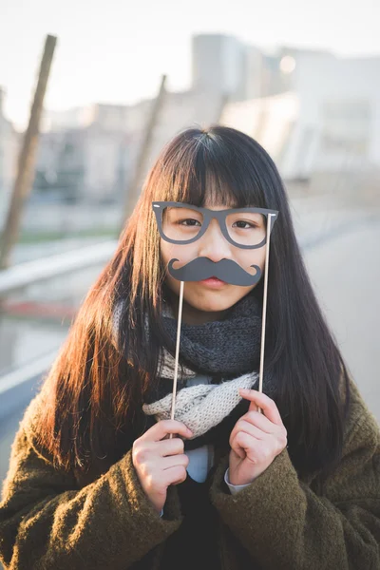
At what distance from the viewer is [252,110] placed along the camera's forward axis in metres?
6.76

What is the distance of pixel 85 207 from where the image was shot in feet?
16.1

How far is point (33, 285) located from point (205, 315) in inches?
66.5

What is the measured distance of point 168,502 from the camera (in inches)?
57.7

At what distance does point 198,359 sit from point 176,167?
435 millimetres

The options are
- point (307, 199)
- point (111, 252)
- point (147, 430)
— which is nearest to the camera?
point (147, 430)

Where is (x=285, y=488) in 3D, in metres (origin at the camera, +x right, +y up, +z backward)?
(0.20, -0.42, -1.41)

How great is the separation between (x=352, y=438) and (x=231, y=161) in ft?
2.29

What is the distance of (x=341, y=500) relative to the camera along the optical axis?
1.56 m

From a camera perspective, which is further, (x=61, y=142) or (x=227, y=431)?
(x=61, y=142)

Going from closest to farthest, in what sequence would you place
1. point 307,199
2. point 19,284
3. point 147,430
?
1. point 147,430
2. point 19,284
3. point 307,199

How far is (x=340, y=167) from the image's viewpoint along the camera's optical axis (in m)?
11.1

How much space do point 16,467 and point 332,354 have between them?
815 millimetres

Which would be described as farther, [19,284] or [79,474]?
[19,284]

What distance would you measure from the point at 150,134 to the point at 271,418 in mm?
3114

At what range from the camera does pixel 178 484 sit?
157cm

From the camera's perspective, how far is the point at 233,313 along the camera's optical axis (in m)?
1.58

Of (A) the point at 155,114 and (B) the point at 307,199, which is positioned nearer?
(A) the point at 155,114

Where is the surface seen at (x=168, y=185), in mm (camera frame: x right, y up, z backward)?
(-49, 226, -1537)

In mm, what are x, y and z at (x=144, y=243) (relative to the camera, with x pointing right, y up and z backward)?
(-106, 97, -1592)

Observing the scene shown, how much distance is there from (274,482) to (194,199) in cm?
63

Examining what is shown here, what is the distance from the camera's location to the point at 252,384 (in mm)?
1470

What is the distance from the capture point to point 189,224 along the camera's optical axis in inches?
59.4
